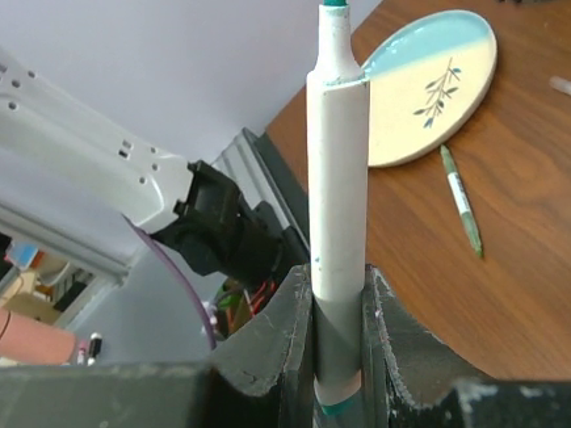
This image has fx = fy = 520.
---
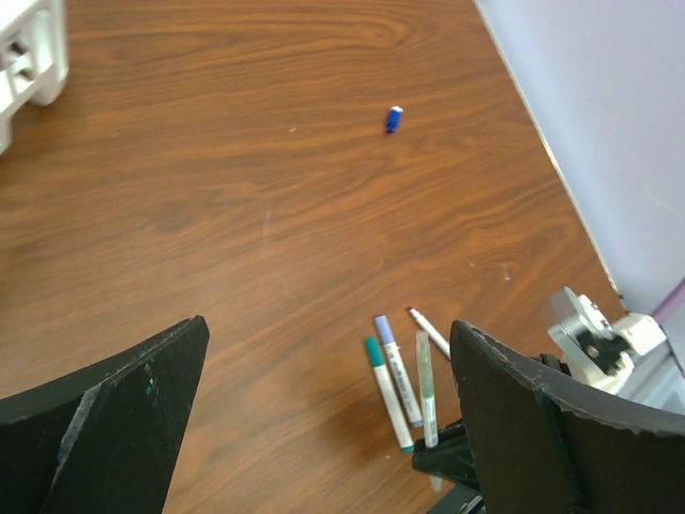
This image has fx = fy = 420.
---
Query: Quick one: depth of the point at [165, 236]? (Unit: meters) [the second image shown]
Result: 0.378 m
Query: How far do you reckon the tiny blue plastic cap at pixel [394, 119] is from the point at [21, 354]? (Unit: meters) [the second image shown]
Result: 0.454 m
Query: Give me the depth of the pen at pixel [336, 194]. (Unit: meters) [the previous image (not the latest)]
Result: 0.109 m
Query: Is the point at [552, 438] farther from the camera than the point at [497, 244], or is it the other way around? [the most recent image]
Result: the point at [497, 244]
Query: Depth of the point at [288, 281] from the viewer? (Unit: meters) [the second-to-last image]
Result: 0.132 m
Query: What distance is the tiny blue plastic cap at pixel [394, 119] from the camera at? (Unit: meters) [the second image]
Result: 0.535 m
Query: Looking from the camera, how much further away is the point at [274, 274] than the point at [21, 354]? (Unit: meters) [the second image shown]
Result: 0.109 m
